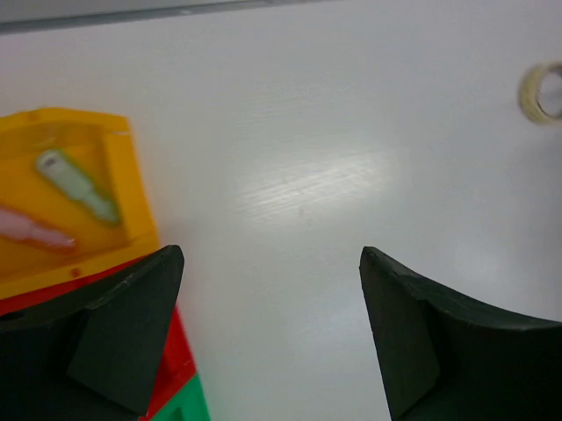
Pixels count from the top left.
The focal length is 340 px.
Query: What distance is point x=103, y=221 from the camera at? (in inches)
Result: 12.2
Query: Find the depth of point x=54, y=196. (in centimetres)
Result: 30.2
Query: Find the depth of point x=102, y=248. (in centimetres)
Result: 31.1
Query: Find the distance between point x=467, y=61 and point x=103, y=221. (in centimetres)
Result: 45.3
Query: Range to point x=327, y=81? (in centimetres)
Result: 37.2
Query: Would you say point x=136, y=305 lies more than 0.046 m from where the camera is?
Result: Yep
